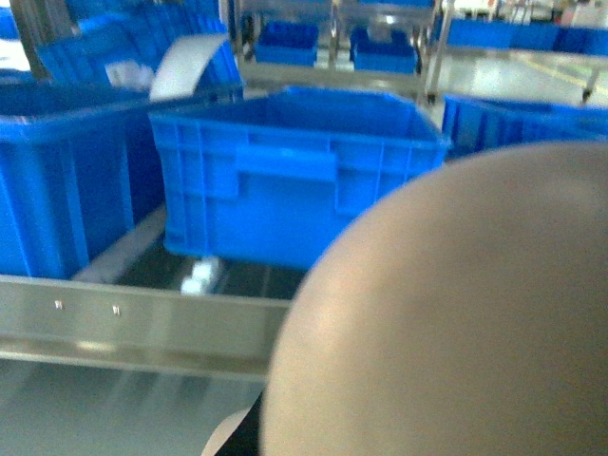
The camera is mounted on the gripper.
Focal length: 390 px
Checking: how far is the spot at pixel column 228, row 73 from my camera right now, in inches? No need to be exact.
40 inches
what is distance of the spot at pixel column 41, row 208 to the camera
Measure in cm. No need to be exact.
36 centimetres
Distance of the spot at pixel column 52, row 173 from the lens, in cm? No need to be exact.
36 centimetres
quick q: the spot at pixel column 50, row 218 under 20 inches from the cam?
yes
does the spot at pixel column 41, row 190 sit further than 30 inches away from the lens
no
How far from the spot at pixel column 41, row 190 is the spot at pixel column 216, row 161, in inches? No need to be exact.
7 inches
